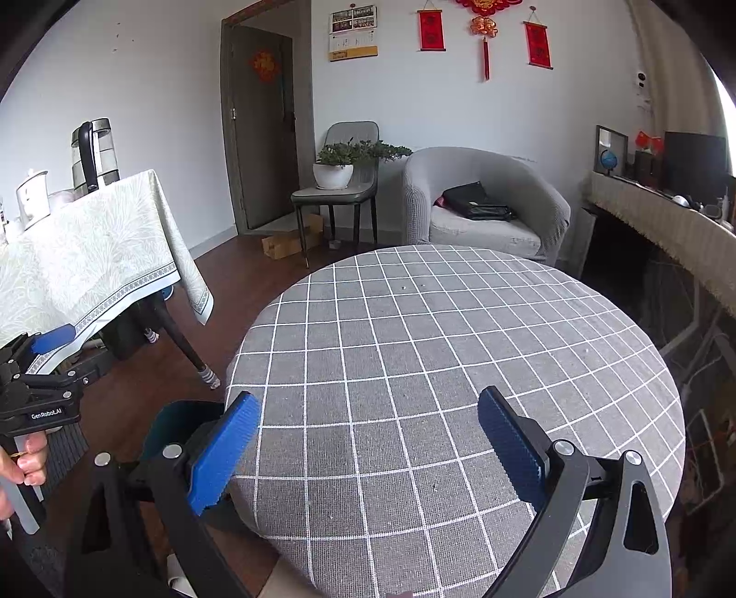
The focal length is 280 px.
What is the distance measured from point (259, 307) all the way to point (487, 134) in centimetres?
152.4

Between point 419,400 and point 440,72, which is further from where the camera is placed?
point 440,72

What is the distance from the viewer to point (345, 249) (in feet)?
5.89

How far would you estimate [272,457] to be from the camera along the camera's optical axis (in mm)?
160

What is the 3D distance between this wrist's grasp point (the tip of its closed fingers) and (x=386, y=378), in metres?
0.09

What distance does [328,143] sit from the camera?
1.51 metres

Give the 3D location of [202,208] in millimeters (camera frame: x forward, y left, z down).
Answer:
(1827, 1283, -797)

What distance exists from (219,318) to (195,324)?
13.2 centimetres

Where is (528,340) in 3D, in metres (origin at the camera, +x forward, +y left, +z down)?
(0.248, -0.160, 0.030)

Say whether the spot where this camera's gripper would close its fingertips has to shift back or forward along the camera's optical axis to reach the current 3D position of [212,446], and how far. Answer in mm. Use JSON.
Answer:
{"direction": "back", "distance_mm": 55}

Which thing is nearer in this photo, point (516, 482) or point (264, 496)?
point (516, 482)

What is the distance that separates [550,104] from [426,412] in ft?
5.73

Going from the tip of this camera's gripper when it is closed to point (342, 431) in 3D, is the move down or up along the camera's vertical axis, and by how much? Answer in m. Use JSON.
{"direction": "down", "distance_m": 0.045}

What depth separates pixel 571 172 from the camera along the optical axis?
1.16m

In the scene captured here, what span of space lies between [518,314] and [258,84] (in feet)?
9.05

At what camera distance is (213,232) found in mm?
2004

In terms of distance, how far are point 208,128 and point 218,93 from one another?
1.094 feet

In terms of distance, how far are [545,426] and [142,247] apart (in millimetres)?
748

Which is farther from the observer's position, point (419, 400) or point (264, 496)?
point (419, 400)

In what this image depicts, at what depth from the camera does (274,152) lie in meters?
2.30

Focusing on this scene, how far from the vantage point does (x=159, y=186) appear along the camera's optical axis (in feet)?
1.59

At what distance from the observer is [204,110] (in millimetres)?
1486

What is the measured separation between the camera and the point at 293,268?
1.61 m

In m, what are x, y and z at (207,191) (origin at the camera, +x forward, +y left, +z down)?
(1.828, 1.255, -0.937)

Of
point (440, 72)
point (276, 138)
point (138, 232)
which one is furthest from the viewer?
point (276, 138)

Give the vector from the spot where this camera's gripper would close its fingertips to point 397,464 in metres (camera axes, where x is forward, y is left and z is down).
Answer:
(0.029, -0.018, 0.060)

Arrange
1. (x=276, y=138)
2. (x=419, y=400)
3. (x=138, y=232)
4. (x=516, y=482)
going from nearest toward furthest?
(x=516, y=482)
(x=419, y=400)
(x=138, y=232)
(x=276, y=138)
